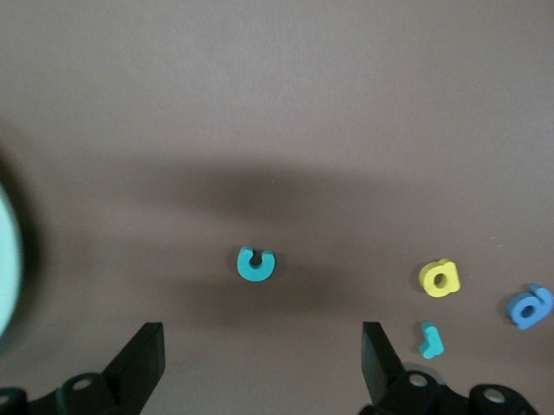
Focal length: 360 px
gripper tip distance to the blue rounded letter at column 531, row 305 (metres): 0.22
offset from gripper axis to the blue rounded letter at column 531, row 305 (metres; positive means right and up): 0.19, -0.03
